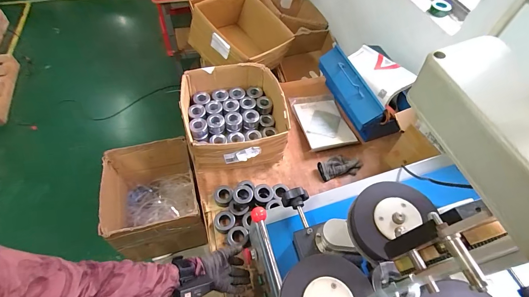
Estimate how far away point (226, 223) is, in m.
0.835
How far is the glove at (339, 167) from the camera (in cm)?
98.9
